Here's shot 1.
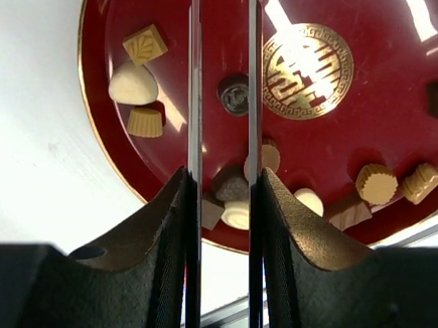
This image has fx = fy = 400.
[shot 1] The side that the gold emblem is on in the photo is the right.
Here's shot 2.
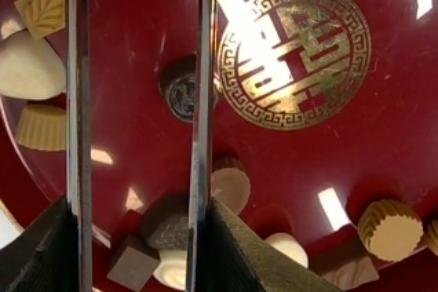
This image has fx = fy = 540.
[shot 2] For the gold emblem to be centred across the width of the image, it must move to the left.
